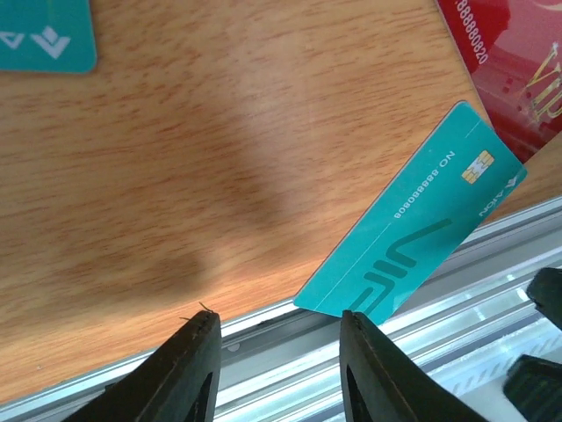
In the actual world, pixel column 190, row 104 is how far from pixel column 154, row 128?
Answer: 0.9 centimeters
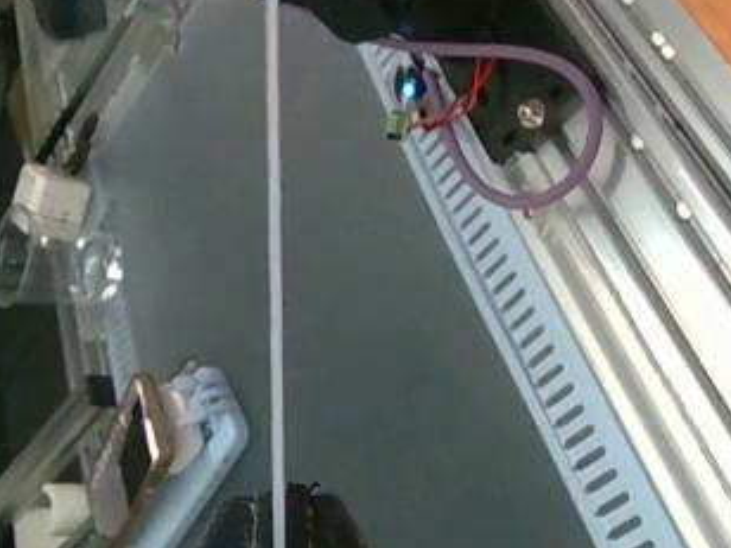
In the actual world, pixel column 172, row 390 is how far from pixel column 70, row 51?
Answer: 50.4 centimeters
